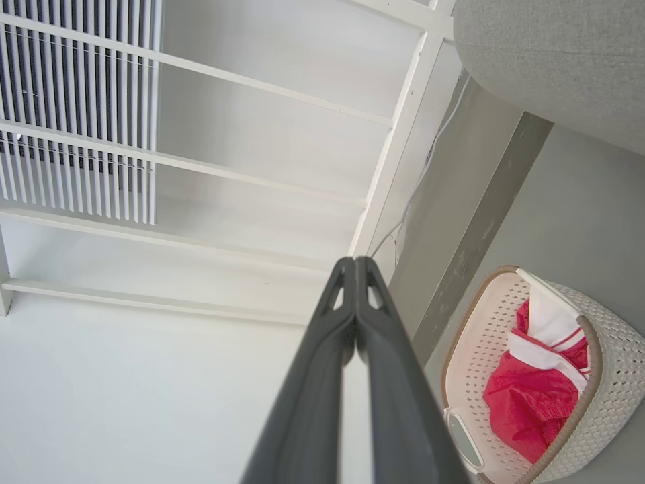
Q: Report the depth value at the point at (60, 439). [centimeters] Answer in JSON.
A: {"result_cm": 81.6}
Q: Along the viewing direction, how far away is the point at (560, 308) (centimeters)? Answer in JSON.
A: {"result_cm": 46.3}
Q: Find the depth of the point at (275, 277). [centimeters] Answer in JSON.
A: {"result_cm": 104.6}
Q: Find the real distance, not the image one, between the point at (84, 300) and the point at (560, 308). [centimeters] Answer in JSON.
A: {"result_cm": 108.9}
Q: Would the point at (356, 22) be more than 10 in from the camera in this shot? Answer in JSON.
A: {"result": true}
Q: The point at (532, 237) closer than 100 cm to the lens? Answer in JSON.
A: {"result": true}
